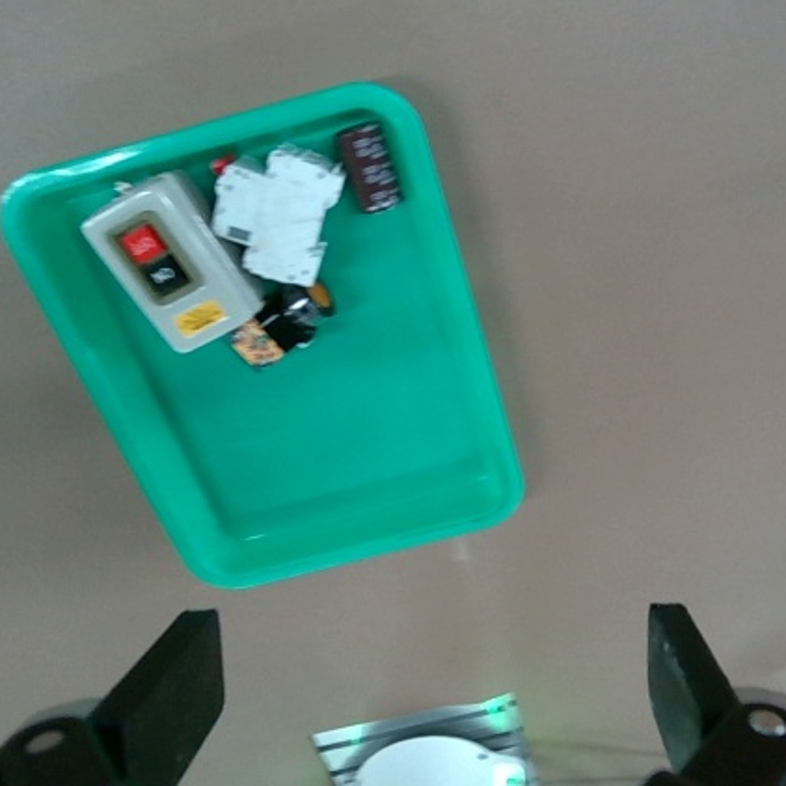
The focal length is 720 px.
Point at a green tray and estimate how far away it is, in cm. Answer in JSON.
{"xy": [351, 451], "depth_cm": 54.7}
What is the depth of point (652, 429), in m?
0.561
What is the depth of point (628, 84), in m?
0.450
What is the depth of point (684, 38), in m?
0.441
